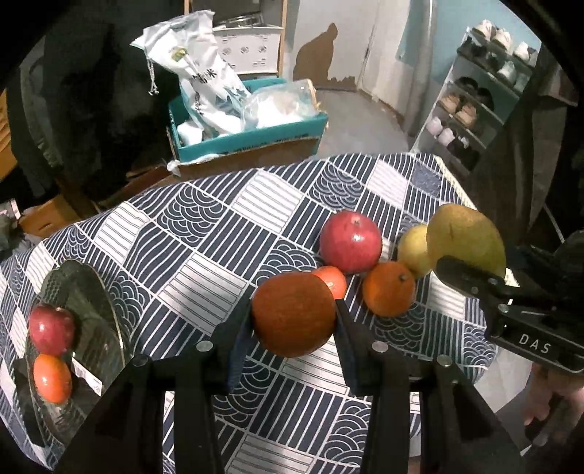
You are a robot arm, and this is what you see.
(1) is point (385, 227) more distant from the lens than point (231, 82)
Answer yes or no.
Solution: No.
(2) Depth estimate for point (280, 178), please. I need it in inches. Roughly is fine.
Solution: 12
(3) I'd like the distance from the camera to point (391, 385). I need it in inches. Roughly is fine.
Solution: 2
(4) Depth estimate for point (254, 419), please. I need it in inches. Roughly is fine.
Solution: 6
